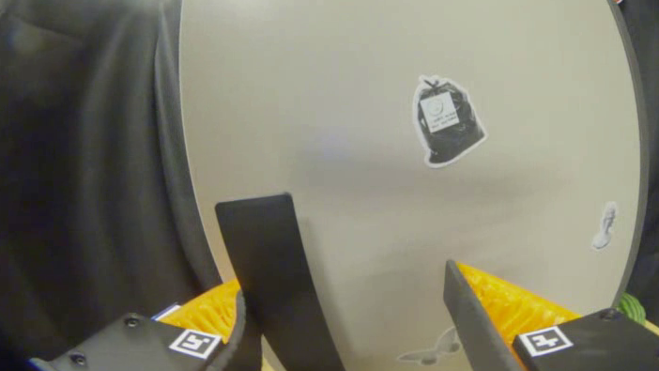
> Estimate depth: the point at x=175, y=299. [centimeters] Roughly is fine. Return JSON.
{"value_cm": 73}
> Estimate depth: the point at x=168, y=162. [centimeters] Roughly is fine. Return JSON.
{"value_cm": 75}
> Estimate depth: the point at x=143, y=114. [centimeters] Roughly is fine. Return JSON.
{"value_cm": 72}
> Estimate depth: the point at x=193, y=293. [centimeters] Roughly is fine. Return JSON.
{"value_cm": 78}
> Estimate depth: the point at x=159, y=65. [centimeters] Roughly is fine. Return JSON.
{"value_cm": 73}
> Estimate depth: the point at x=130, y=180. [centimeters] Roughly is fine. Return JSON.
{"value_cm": 69}
